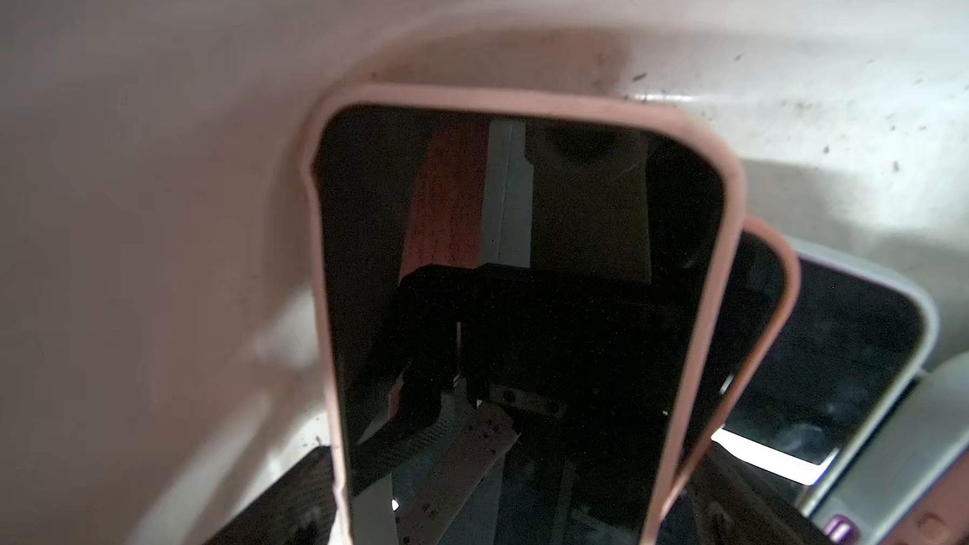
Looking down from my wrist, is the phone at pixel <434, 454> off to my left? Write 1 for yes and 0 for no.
1
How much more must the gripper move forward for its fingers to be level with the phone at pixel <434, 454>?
0.3 inches
